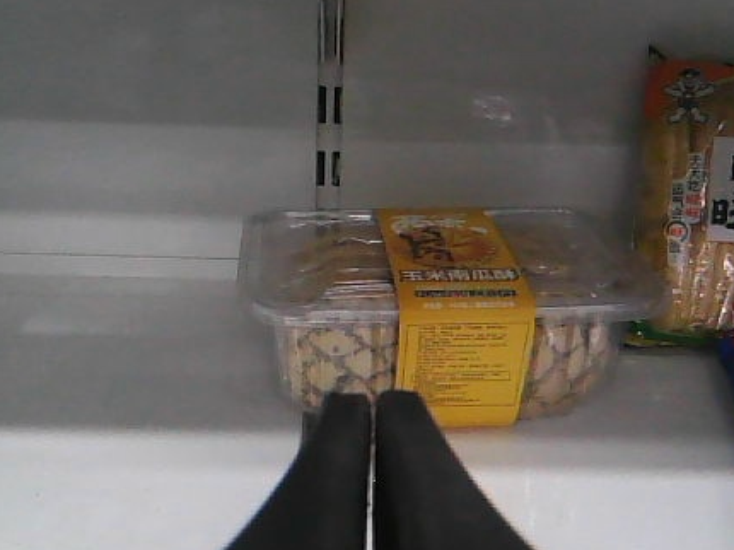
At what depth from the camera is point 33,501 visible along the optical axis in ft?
1.396

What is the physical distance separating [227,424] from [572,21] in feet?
1.158

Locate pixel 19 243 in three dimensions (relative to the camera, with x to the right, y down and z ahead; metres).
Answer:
(-0.266, -0.025, 0.655)

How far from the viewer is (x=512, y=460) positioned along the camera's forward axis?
0.466 metres

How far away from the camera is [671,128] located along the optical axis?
21.95 inches

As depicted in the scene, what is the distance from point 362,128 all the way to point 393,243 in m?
0.147

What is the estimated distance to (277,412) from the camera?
19.72 inches

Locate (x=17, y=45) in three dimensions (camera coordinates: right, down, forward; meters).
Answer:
(-0.245, -0.162, 0.595)

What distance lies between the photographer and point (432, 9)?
0.576 m

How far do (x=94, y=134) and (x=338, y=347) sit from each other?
288 mm

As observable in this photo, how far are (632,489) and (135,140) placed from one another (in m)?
0.411

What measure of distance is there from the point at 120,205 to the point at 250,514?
1.002ft

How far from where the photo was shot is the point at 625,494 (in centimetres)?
44.3

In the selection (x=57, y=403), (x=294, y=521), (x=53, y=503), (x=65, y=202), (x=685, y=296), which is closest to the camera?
(x=294, y=521)

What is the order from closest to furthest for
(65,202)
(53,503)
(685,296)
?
1. (53,503)
2. (685,296)
3. (65,202)

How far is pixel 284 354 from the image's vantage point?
0.460 m

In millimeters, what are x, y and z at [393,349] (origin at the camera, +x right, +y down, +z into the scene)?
(14, 39, 446)

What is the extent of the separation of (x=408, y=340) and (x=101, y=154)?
0.313 m

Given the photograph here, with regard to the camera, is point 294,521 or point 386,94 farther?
point 386,94

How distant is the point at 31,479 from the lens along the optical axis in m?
0.441

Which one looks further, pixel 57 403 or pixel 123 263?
pixel 123 263

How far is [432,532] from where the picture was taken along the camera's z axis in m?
0.082

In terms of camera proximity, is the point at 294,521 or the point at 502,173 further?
the point at 502,173
